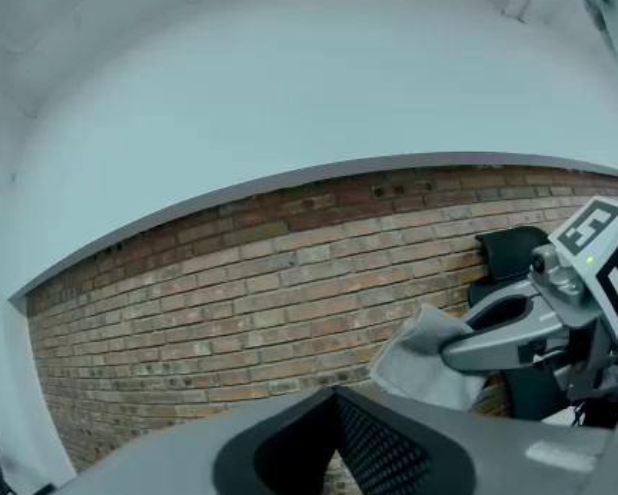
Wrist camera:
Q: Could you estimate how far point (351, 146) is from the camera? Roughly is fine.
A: Around 61 cm.
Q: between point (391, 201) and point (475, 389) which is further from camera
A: Point (391, 201) is the farther one.
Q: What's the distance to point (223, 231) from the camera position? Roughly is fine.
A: Point (223, 231) sits about 76 cm away.
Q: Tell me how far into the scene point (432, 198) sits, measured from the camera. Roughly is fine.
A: Its depth is about 71 cm.
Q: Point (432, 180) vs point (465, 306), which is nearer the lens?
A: I'd say point (465, 306).
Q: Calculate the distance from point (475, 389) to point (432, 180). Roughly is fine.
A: That's roughly 76 cm.
